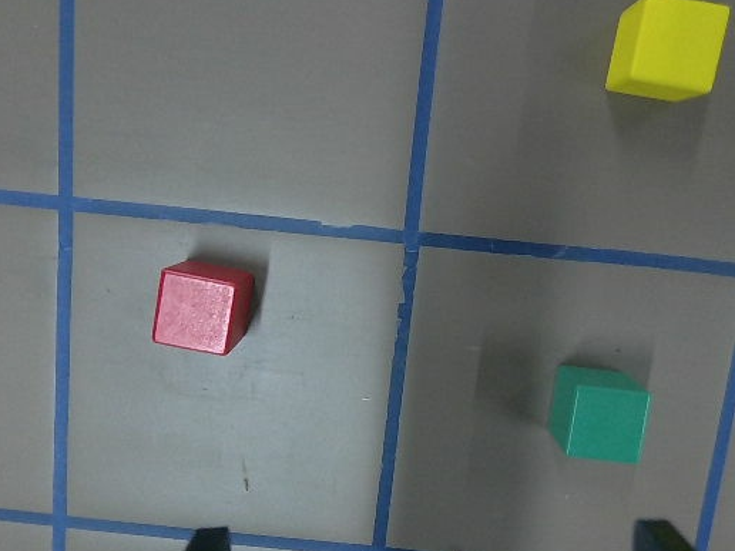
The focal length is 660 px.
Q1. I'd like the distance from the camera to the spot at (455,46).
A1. 436 millimetres.

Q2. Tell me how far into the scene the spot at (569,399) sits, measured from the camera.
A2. 432 millimetres.

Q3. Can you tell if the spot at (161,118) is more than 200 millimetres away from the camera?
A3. Yep.

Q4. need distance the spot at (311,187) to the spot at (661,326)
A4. 262 millimetres.

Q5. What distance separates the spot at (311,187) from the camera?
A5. 452 millimetres.

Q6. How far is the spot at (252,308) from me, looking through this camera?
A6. 465 millimetres.

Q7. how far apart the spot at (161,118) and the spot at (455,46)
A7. 200 millimetres.

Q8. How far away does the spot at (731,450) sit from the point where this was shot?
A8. 471 millimetres.

